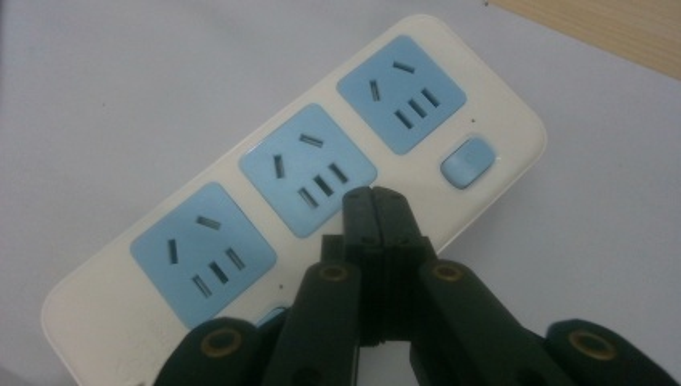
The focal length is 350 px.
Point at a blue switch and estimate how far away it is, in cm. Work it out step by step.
Position in the image: (468, 161)
Edges: (449, 181), (487, 144)
Span in pixels = sqrt((487 - 449)**2 + (181 - 144)**2) = 53 px
Physical span ~ 1.8 cm
Depth = focal length * physical span / span in pixels = 350 * 1.8 / 53 = 11.9 cm
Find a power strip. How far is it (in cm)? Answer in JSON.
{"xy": [322, 161], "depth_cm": 11.5}
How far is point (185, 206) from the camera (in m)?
0.110
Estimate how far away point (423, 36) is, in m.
0.126
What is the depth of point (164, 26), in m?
0.155
